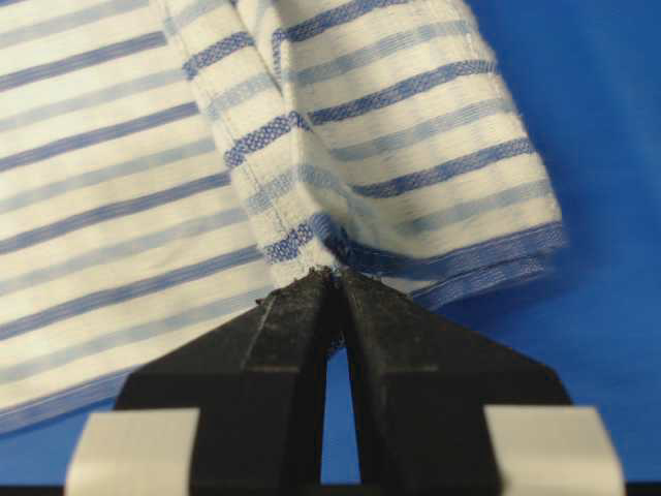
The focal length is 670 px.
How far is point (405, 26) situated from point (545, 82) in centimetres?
5.5

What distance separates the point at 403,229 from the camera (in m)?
0.190

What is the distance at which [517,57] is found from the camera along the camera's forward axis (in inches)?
8.84

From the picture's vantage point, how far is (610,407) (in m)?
0.205

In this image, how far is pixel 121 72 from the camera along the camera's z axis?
213 mm

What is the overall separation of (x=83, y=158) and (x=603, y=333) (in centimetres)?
17.0

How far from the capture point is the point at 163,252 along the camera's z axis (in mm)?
203

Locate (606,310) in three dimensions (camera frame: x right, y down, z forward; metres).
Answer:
(0.088, 0.017, 0.210)

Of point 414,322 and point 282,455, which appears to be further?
point 414,322

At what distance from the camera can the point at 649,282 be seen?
21.1cm

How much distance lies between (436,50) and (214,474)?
15.5 cm

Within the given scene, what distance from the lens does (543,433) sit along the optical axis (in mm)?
77

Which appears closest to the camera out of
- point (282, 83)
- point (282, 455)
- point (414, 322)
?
point (282, 455)

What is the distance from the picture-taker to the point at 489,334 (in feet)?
0.687

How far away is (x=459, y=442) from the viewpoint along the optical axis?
0.253ft

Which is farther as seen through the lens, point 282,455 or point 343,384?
point 343,384

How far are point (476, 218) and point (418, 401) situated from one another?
0.119 m

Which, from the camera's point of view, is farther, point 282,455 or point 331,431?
point 331,431

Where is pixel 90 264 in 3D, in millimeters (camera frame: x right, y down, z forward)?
(-71, 2, 202)

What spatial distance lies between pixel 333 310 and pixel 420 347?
1.74 inches

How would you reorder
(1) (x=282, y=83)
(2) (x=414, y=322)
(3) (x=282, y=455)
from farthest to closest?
(1) (x=282, y=83)
(2) (x=414, y=322)
(3) (x=282, y=455)

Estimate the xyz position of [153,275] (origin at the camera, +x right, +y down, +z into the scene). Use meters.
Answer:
(-0.052, 0.005, 0.201)

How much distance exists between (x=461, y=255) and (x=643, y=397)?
0.075 metres
